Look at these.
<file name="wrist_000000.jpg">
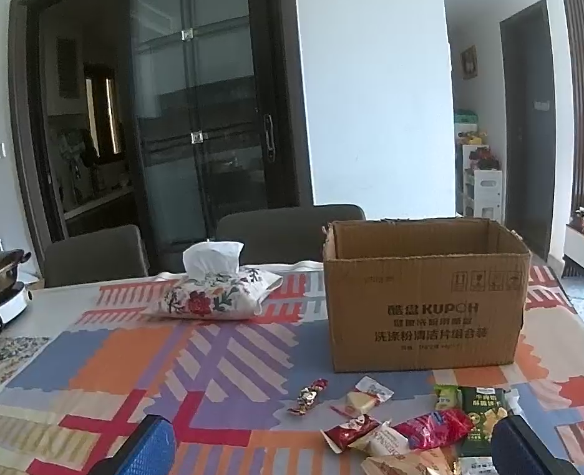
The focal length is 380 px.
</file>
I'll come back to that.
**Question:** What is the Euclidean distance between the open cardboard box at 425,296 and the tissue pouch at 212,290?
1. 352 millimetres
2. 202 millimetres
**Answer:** 1

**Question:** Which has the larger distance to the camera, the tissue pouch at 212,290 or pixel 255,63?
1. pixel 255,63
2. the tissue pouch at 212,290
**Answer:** 1

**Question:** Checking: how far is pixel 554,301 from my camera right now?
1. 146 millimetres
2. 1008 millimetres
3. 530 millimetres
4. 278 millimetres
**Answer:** 3

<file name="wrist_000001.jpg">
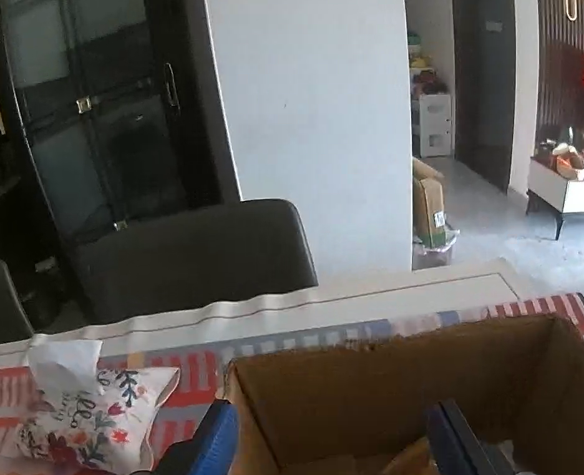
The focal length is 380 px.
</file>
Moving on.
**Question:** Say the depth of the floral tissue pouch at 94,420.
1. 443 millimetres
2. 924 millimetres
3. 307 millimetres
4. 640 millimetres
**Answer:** 3

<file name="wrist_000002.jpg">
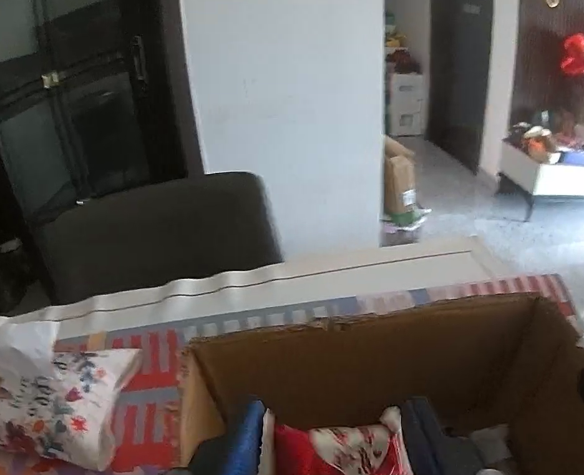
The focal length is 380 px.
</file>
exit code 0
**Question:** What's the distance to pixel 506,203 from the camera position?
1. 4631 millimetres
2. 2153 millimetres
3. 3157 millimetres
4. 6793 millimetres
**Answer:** 2

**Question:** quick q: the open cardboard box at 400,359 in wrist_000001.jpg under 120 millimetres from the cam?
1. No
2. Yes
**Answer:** 1

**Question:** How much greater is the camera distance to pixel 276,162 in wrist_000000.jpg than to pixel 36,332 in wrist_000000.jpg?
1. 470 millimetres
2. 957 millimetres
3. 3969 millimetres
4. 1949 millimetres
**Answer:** 2

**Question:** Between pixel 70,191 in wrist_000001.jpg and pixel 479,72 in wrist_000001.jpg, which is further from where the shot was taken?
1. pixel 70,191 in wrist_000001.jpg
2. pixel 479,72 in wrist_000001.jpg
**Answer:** 2

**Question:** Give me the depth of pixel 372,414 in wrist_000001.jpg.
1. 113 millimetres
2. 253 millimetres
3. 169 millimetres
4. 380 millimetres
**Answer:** 2

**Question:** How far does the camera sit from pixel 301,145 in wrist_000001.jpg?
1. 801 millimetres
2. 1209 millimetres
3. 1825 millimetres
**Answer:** 2

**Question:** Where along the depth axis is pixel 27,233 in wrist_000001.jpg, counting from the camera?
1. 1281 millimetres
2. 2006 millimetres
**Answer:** 2

